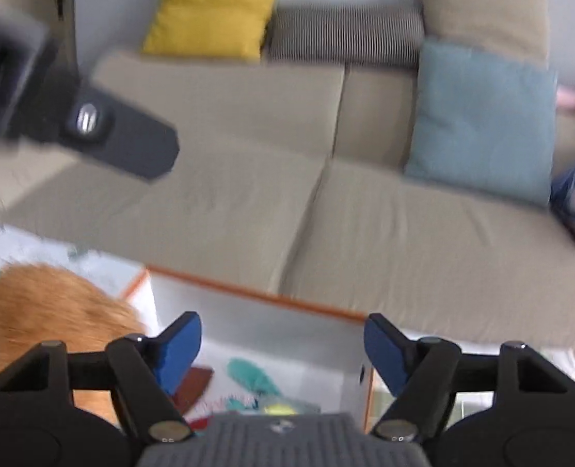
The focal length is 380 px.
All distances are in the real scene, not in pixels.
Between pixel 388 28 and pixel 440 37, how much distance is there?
16.3 centimetres

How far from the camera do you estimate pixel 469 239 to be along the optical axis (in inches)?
29.93

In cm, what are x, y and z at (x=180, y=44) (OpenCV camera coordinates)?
(-35.7, -63.1, 114.4)

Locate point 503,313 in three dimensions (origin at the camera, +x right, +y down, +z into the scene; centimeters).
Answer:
(38.2, 14.3, 59.8)

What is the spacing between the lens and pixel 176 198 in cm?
84.8

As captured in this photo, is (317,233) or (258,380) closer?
(258,380)

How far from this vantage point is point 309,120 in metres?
1.13

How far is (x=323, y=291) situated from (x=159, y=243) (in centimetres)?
32.0

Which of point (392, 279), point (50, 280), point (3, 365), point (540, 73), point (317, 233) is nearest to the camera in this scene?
point (3, 365)

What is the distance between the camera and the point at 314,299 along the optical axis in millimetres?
623

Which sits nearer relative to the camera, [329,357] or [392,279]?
[329,357]

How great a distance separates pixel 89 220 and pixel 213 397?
52.0 cm

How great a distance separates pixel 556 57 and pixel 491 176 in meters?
0.61

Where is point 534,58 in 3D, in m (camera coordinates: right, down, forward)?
(0.789, -0.553, 0.951)

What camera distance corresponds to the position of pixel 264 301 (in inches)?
17.57

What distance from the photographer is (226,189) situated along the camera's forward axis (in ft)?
2.95

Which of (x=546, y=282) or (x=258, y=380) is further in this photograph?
(x=546, y=282)

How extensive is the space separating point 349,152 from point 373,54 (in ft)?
1.04

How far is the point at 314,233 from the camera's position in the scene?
767mm

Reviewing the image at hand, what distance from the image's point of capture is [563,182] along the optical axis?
89.3cm

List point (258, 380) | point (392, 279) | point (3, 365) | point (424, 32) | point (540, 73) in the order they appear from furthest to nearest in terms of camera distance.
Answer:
1. point (424, 32)
2. point (540, 73)
3. point (392, 279)
4. point (258, 380)
5. point (3, 365)

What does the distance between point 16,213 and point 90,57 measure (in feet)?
3.30

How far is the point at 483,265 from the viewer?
69.6 cm
